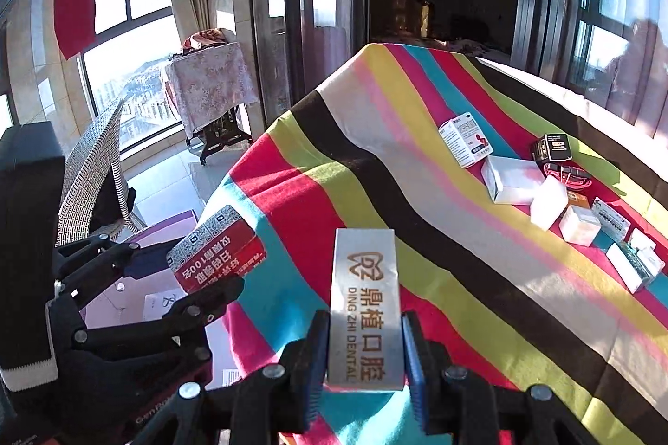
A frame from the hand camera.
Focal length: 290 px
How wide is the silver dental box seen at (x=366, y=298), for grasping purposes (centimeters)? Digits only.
3.0
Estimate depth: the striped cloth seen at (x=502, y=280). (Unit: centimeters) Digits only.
26.6
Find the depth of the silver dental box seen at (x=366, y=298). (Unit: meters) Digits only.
0.121
